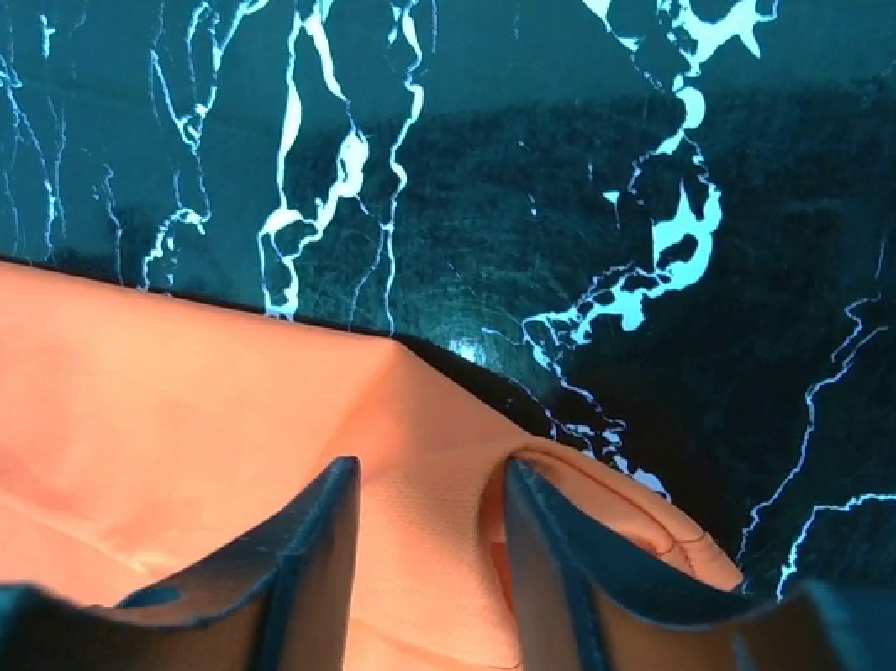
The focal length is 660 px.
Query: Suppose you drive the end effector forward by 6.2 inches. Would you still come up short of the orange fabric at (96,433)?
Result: no
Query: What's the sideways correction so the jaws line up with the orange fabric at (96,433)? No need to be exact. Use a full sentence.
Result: The lateral move that lines the hand up with the orange fabric at (96,433) is 15 centimeters left.
